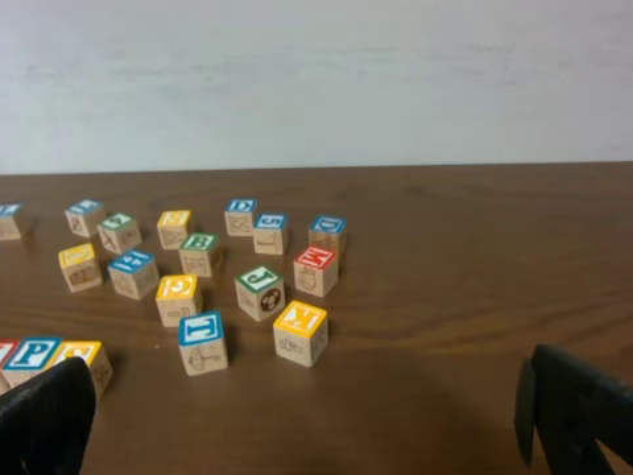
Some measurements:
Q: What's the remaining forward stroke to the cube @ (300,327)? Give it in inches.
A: About 6.9 in along the axis.
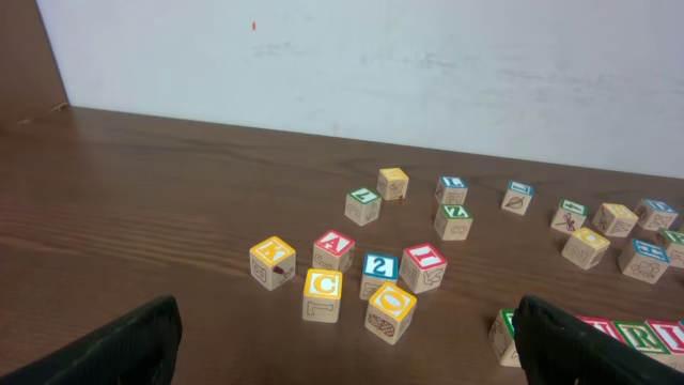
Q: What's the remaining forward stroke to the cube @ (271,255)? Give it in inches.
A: About 7.0 in along the axis.
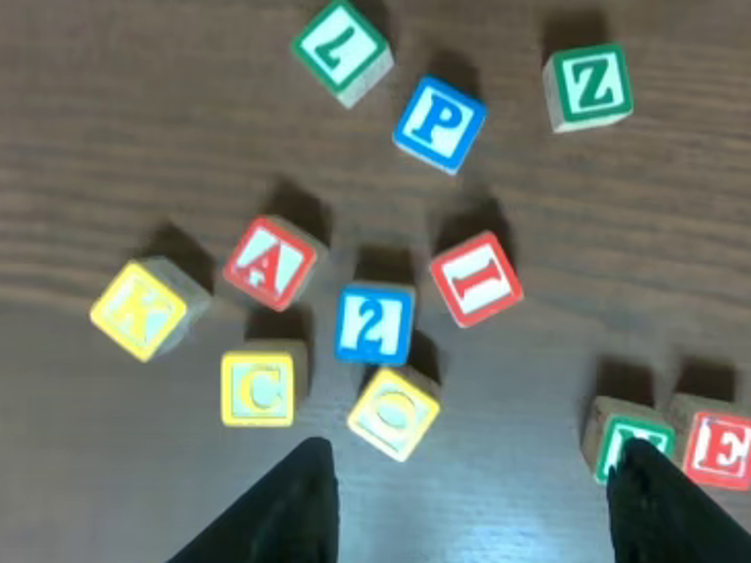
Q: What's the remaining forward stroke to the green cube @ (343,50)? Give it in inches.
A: About 8.2 in along the axis.
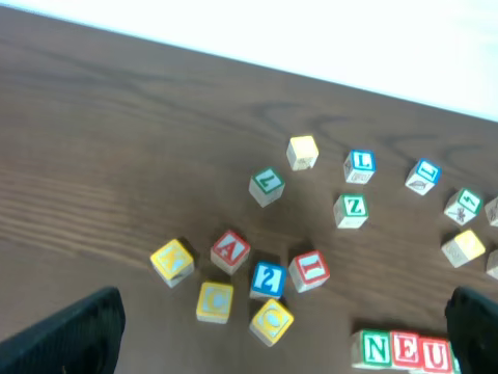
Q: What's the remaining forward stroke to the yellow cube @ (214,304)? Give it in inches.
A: About 6.3 in along the axis.
